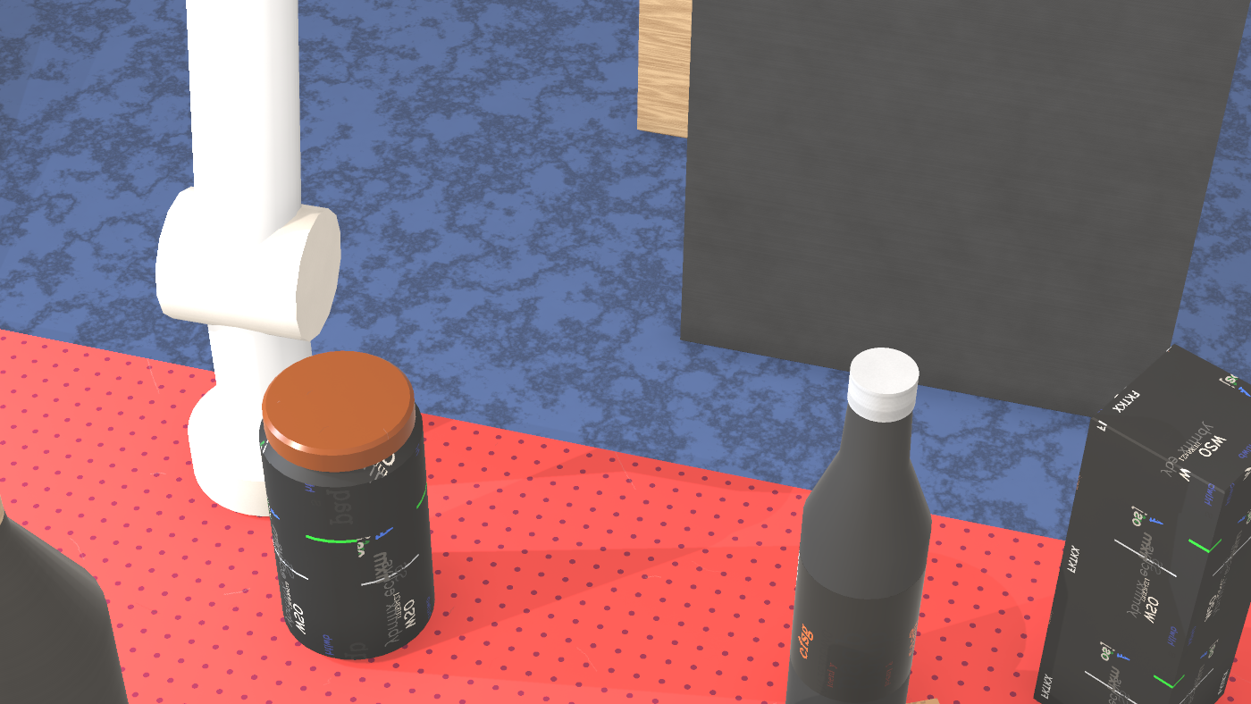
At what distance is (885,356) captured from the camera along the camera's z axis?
99.6cm

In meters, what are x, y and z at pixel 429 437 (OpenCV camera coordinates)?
(-0.111, 0.048, 1.285)

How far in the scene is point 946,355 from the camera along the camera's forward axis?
2561 millimetres

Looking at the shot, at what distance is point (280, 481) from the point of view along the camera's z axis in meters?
1.08

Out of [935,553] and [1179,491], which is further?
[935,553]

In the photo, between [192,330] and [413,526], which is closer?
[413,526]

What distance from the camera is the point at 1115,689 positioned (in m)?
1.10

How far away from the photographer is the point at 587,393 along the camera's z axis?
8.500ft

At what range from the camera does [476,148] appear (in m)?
2.93

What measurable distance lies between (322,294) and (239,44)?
0.502ft

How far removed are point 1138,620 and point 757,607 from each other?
21.6cm

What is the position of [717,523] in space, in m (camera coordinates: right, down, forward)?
(0.050, 0.094, 1.238)

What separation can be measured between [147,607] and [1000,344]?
4.942 ft

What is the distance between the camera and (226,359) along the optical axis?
46.71 inches

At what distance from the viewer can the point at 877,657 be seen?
1074mm

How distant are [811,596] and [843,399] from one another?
153.5 centimetres
